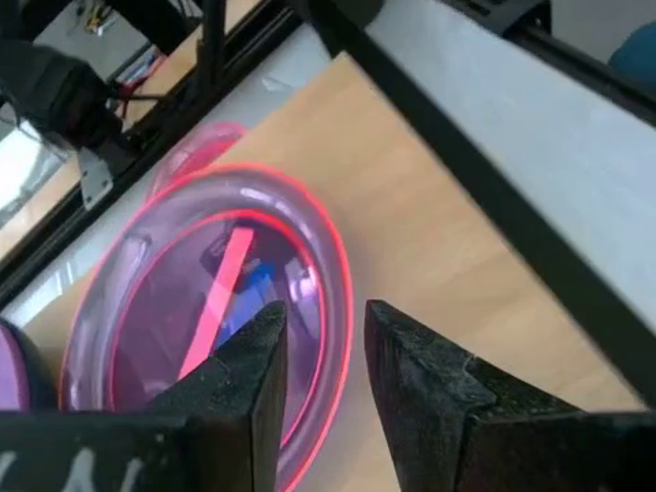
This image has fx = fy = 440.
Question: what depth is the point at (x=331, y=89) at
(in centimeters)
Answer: 20.8cm.

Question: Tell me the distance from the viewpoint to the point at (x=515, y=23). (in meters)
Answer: 0.356m.

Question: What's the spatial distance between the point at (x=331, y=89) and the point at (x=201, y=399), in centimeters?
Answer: 17.7cm.

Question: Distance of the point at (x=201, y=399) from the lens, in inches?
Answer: 2.4in.

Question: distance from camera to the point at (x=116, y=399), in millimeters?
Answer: 198mm.

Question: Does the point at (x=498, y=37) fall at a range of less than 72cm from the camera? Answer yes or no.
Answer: Yes.

